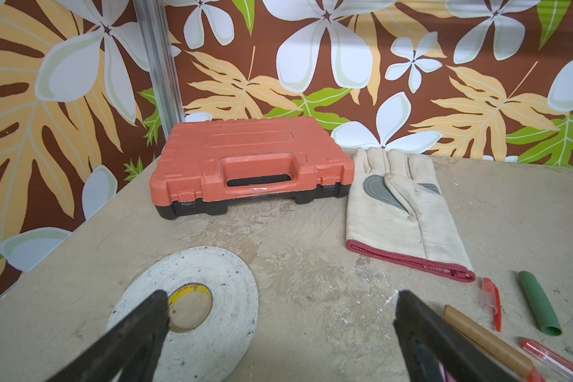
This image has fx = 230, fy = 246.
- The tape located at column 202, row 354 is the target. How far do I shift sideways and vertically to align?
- 2.4 inches to the left / 4.1 inches down
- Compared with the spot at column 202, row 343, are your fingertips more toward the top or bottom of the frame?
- top
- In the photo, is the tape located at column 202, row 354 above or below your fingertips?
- below
